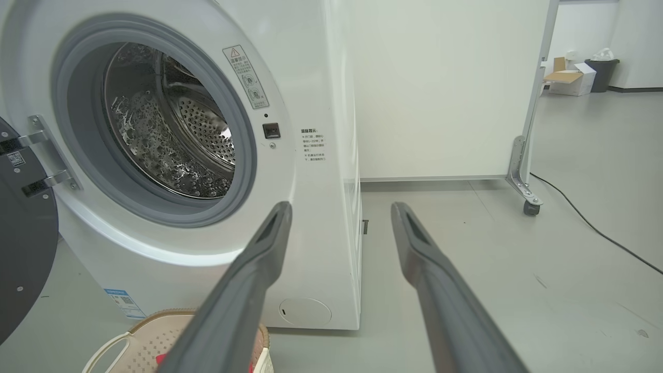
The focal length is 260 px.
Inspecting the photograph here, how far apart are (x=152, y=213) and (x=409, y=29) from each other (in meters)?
0.89

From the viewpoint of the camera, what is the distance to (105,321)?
0.67 m

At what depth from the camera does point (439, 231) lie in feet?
2.83

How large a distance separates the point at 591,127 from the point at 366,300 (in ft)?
6.65

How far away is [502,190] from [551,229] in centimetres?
27.7

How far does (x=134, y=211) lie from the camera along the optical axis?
0.46 metres

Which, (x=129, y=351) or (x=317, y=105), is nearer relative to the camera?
(x=317, y=105)

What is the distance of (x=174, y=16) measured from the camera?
11.89 inches

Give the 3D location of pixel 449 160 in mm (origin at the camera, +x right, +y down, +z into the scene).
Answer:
(477, -180, 993)

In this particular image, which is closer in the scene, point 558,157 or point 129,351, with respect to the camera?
point 129,351

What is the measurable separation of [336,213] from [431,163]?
75.2 centimetres

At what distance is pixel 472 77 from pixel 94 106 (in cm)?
101.8

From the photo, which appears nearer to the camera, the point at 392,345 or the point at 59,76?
the point at 59,76

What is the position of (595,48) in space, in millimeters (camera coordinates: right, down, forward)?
(2954, -1743, 2590)

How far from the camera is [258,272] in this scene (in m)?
0.08

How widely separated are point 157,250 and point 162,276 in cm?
6.1

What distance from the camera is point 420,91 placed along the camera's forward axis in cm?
88.2

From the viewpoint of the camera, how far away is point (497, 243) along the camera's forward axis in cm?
78.1

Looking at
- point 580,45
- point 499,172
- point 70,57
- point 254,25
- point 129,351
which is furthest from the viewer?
point 580,45

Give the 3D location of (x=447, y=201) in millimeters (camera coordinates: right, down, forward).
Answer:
(480, -19, 1019)

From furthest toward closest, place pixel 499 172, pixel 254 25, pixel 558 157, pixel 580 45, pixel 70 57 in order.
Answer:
pixel 580 45, pixel 558 157, pixel 499 172, pixel 70 57, pixel 254 25

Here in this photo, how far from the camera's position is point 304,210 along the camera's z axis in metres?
0.40

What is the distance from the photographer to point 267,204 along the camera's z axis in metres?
0.42
